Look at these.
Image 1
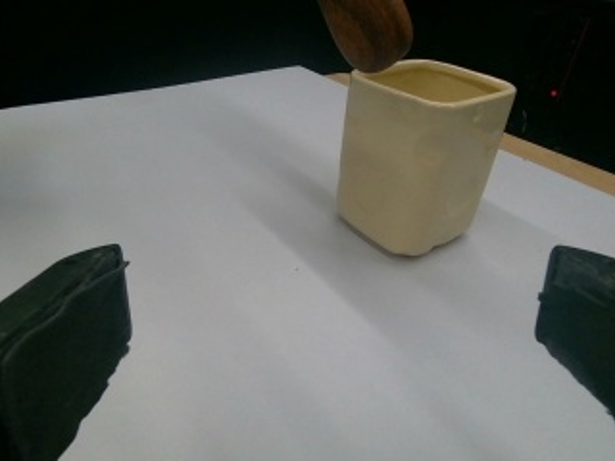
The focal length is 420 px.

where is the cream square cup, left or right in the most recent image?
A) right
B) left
A) right
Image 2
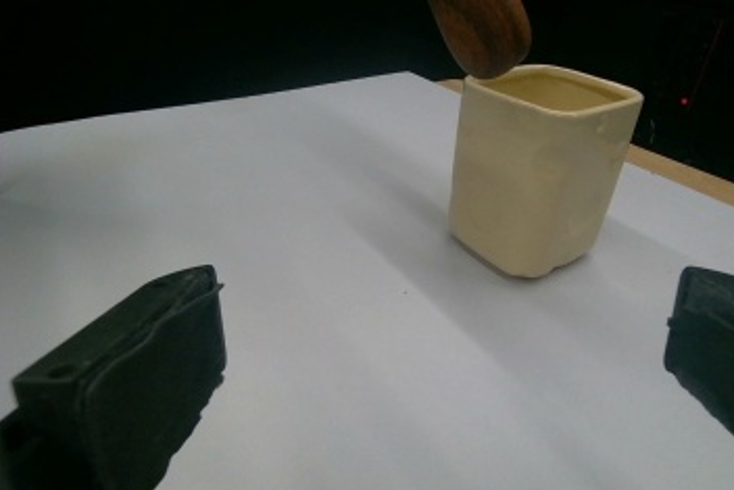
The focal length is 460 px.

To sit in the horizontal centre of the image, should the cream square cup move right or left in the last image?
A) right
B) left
B) left
